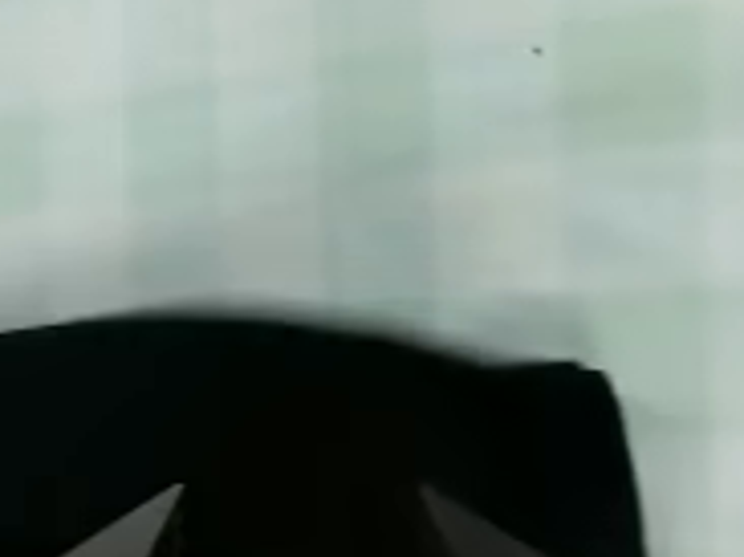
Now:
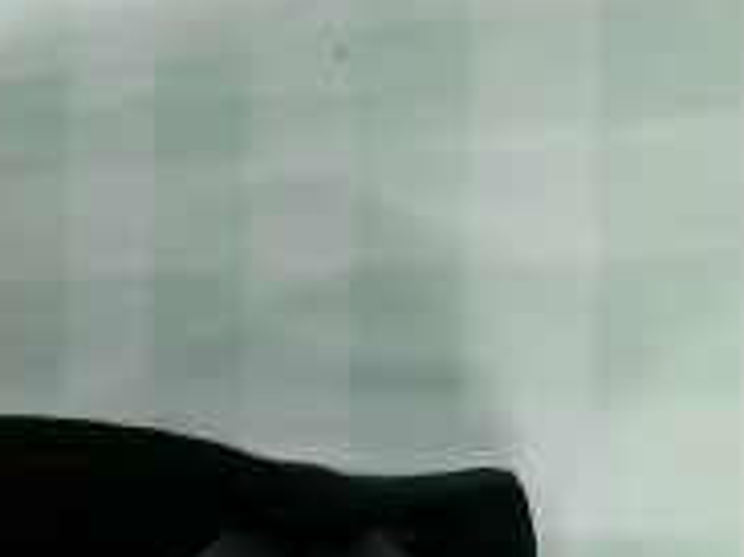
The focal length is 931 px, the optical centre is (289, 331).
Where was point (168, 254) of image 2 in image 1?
[344, 274]
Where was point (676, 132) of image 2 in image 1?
out of view
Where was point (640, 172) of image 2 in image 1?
out of view
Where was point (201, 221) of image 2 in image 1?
[382, 238]
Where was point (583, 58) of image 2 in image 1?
out of view
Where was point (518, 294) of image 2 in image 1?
out of view
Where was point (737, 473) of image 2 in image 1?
out of view
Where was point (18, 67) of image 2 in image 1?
[171, 72]
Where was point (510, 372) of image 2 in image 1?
out of view
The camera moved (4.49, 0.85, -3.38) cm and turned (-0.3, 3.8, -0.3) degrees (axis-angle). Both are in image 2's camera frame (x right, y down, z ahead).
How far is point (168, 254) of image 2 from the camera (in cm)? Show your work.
In image 1: (344, 274)
Lens distortion: small
With the camera's turn undone = (344, 274) rotated by (0.3, -3.8, 0.3) degrees = (283, 269)
Parallax in x = 283 − 168 = 115 px
Pixels from centre = 283 − 289 = -6 px
Depth = (focal length × move right − pixels from centre × move ahead) / parallax = (931 × 4.49 − (-6) × (-3.38)) / 115 = (4180.19 − 20.28) / 115 = 4159.91 / 115 = 36.2 cm
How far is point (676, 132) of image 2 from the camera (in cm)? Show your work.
In image 1: out of view, so can't triangulate
Estimated depth ≈ 29.1 cm
